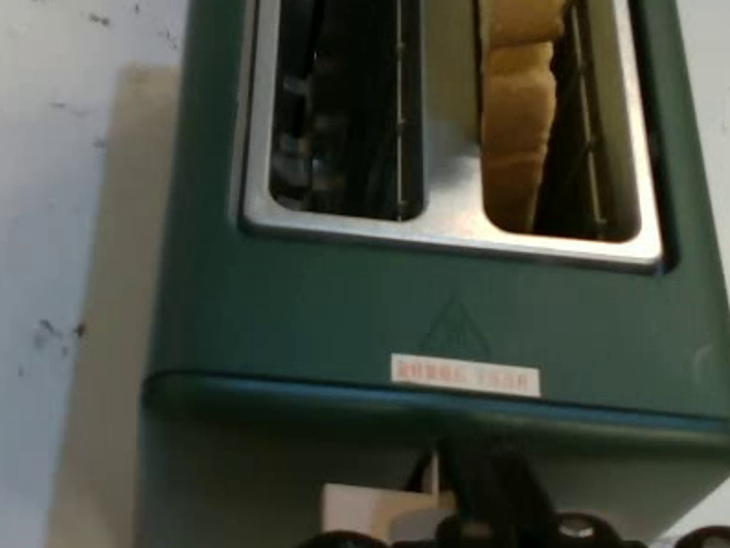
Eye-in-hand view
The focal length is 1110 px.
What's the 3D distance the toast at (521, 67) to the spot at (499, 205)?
about 38 mm

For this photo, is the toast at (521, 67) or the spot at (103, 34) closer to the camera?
the toast at (521, 67)

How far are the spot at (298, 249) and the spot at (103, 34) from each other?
about 252 mm

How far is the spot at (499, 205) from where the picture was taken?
about 265 mm

